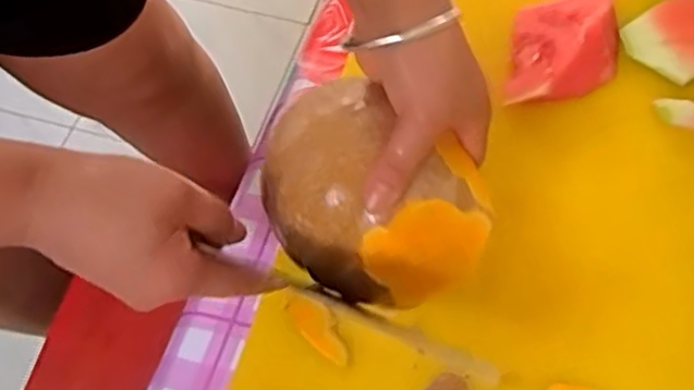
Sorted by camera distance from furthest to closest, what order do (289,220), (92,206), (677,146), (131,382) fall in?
(131,382) > (677,146) > (289,220) > (92,206)

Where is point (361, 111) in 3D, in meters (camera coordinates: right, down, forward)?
(0.009, -0.049, 0.407)

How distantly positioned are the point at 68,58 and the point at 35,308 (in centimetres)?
33.0

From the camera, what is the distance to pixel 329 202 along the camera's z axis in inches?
15.36

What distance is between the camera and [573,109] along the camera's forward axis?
51.6 cm

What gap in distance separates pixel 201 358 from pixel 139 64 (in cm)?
31.1

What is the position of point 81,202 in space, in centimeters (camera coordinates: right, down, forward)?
(-12.6, 0.3, 35.6)

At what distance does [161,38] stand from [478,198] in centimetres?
39.6

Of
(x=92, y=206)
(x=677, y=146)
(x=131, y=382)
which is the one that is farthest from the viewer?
(x=131, y=382)

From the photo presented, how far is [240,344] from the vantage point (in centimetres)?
47.2

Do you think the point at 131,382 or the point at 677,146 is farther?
the point at 131,382

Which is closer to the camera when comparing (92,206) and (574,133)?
(92,206)

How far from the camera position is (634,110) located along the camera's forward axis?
49.6 centimetres

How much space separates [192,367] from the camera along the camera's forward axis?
0.478m

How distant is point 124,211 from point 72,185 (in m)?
0.027

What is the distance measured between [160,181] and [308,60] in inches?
9.19

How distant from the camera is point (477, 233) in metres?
0.399

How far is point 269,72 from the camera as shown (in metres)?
1.243

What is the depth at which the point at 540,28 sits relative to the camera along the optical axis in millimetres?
512

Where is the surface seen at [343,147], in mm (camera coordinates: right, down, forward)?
(-1, -27, 390)

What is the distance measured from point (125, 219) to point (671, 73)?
0.386m

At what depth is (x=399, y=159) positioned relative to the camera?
0.370 metres
